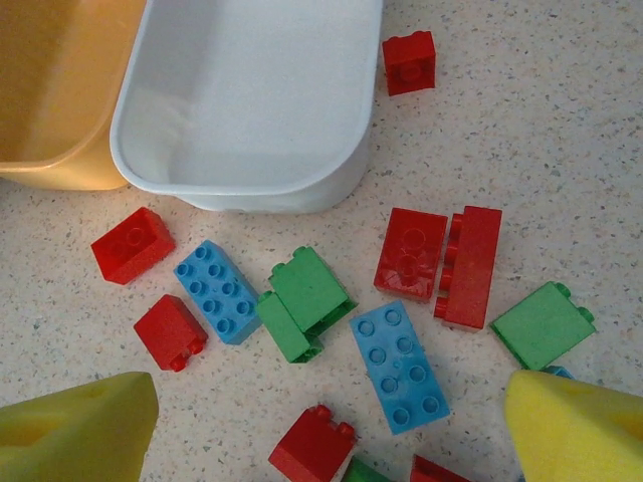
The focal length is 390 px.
- To put the blue brick at (400, 366) where the white tub at (242, 90) is, should it go right or left in the photo?
- Left
- If someone dragged the white tub at (242, 90) to the blue brick at (400, 366), would that drag bring the object closer to the camera or farther from it?
- Closer
- In the robot's view, is the blue brick at (400, 366) wider than 5 cm? Return a boolean.
- False
- In this photo, which way must the white tub at (242, 90) travel vertically to reach the blue brick at (400, 366): up or down?
- Down
